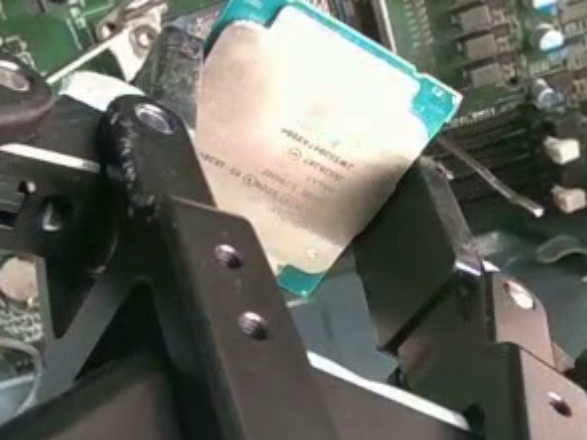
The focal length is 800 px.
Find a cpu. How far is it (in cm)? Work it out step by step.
Position in the image: (308, 147)
Endpoints: (200, 84), (384, 199)
Size in pixels = sqrt((384 - 200)^2 + (199 - 84)^2) = 217 px
Actual size: about 3.9 cm
Depth = focal length * actual size / size in pixels = 800 * 3.9 / 217 = 14.4 cm
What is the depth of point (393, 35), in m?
0.270
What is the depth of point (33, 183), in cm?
10.5
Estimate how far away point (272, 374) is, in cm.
7.4
